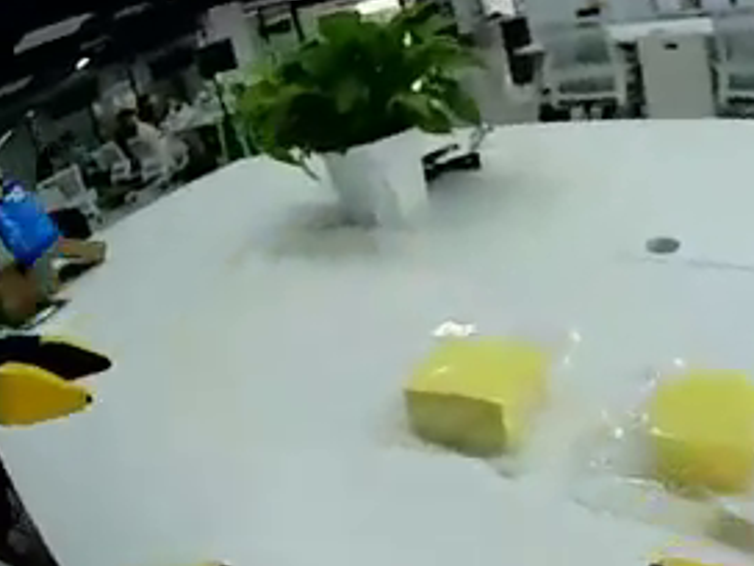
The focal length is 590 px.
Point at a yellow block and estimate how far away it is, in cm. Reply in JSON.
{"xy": [475, 392], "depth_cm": 39.6}
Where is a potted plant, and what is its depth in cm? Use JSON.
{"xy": [358, 95], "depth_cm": 75.7}
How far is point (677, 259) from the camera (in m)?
0.57
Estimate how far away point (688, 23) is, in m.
2.77
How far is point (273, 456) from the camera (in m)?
0.45
